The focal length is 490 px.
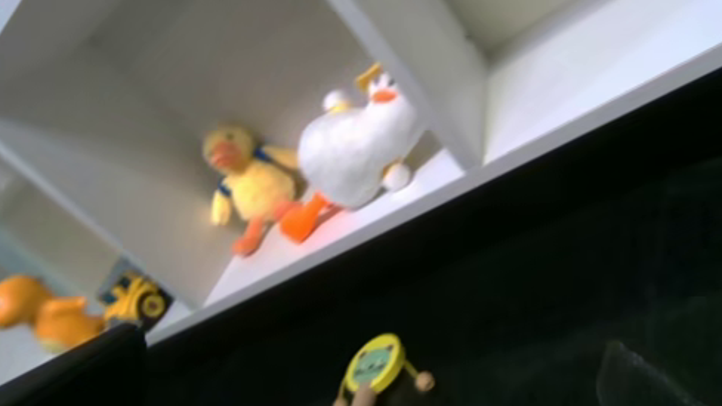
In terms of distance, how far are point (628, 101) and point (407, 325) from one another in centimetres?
22.7

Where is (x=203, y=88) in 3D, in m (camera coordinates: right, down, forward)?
(-0.164, -0.120, 0.508)

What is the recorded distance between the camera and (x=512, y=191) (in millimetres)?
416

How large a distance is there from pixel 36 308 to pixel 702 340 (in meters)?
0.72

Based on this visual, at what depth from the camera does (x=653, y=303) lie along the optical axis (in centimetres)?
25.5

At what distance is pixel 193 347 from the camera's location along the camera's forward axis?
0.68 m

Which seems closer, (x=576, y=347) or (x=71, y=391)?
(x=71, y=391)

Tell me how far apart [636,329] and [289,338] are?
1.129 feet

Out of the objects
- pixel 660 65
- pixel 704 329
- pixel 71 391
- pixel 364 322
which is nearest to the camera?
pixel 71 391

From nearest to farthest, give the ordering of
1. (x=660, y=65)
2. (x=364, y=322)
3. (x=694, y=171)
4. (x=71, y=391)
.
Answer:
(x=71, y=391) → (x=660, y=65) → (x=694, y=171) → (x=364, y=322)

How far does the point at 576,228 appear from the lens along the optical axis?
1.099 ft

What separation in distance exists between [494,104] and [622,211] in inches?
4.67

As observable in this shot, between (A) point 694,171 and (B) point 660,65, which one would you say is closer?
(B) point 660,65

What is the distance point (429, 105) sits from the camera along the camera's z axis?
11.67 inches

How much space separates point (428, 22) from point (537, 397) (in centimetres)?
26.0

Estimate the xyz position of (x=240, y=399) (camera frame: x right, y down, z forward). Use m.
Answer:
(-0.118, 0.193, 0.486)

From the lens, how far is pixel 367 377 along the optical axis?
35.1 cm

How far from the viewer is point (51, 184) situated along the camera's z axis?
0.42m

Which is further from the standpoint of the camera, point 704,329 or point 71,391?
point 704,329

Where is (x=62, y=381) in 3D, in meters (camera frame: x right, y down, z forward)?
(-0.045, 0.027, 0.076)

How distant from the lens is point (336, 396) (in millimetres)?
383

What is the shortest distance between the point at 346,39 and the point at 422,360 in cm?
29.0

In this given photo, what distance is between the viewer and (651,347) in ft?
0.78
